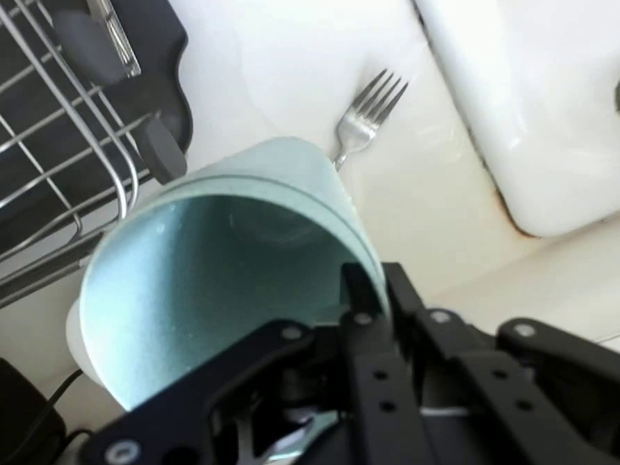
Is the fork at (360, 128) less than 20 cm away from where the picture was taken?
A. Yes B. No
B
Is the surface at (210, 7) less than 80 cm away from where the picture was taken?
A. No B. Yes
B
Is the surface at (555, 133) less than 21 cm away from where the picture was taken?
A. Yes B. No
B
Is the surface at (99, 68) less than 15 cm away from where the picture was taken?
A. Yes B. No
B
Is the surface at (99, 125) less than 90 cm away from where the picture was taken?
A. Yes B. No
A
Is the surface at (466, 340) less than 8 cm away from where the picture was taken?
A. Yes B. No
B
